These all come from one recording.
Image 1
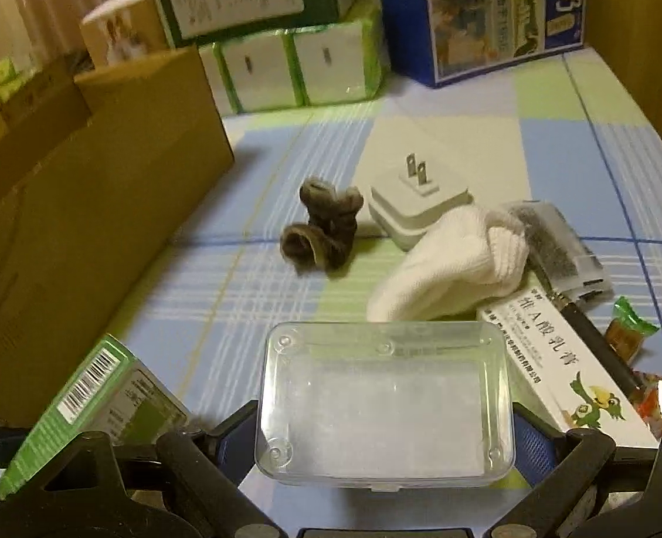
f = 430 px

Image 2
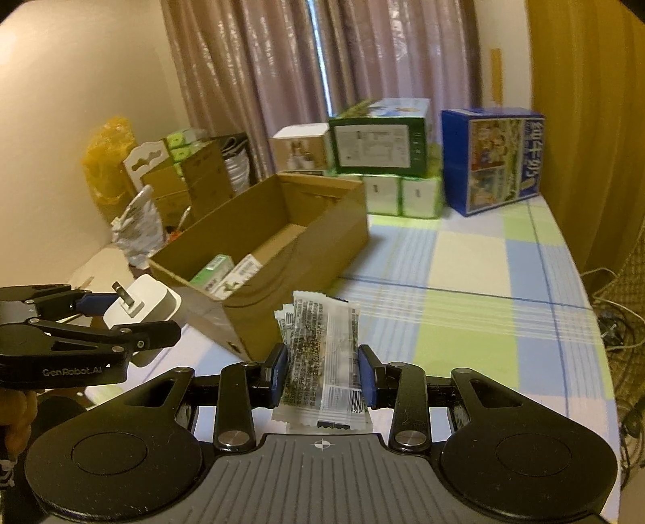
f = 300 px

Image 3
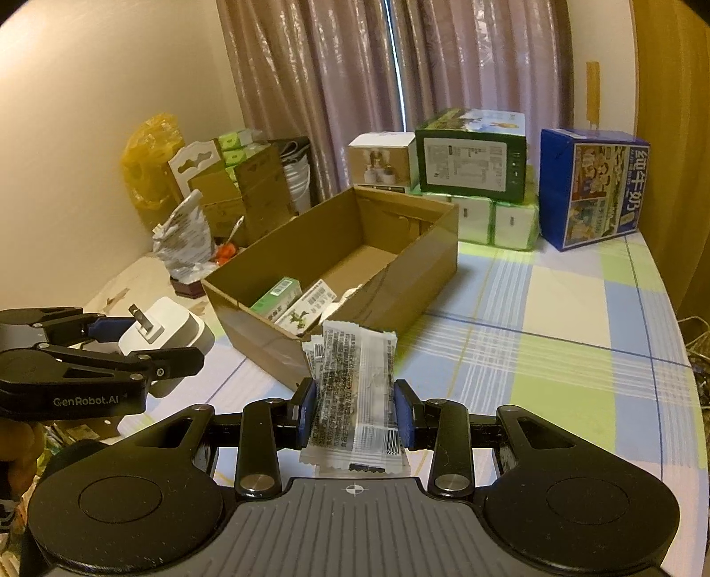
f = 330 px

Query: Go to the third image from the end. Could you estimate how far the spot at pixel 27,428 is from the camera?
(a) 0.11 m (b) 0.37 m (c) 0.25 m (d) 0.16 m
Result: c
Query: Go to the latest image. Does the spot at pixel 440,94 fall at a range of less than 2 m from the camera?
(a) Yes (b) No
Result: a
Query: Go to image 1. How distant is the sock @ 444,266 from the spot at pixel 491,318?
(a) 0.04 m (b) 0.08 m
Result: a
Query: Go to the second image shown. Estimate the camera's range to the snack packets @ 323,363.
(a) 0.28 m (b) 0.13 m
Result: b
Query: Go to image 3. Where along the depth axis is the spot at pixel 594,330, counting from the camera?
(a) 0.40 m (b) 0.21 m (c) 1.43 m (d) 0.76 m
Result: a
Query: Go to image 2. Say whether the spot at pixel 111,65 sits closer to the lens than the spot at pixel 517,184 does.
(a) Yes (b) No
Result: b
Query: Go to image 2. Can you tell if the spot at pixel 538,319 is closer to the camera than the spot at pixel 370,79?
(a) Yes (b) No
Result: a
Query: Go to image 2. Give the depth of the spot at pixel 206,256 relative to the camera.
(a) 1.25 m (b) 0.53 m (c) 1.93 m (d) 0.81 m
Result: b
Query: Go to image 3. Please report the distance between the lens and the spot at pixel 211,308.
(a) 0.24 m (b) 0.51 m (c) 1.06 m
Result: c
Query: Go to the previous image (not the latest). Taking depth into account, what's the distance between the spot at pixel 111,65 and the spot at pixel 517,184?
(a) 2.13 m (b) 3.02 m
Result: a
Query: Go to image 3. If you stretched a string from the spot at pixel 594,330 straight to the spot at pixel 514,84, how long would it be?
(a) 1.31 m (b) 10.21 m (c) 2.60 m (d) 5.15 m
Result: a
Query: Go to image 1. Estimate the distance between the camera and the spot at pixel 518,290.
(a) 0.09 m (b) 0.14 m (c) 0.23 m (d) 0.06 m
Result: c
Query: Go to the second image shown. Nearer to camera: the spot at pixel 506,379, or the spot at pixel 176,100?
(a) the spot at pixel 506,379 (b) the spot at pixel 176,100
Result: a
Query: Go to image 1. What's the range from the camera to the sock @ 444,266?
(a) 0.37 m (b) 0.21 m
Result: b
